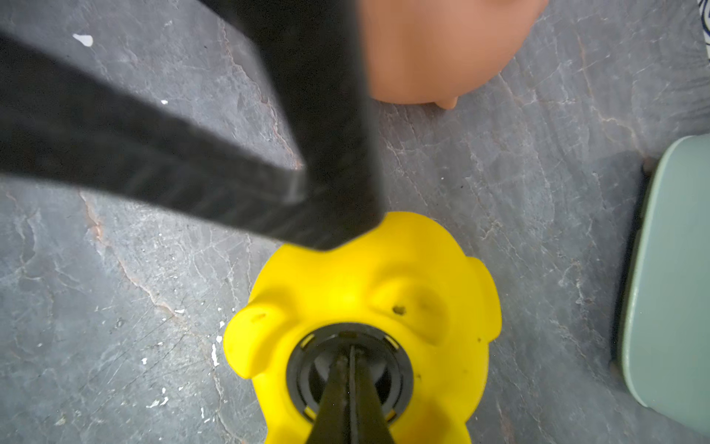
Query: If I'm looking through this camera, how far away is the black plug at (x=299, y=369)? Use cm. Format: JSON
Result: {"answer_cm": 8.8}
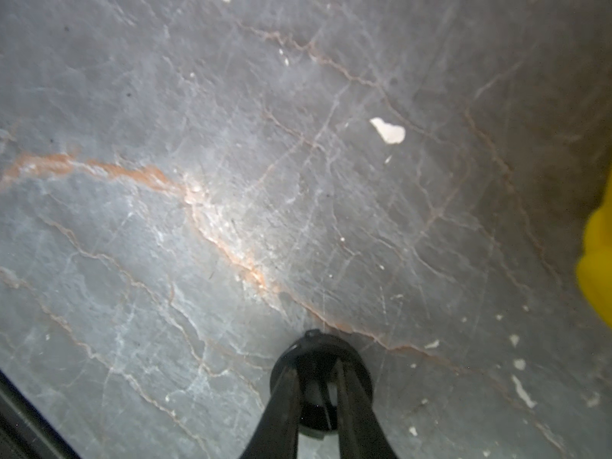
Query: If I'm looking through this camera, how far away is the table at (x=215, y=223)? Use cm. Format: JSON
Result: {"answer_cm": 9.5}
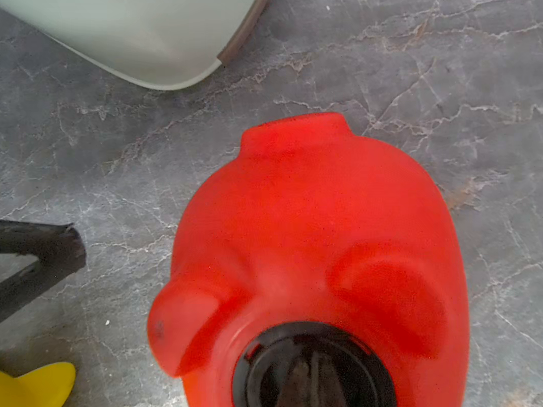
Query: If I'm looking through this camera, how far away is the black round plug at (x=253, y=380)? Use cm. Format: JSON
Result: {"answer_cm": 9.4}
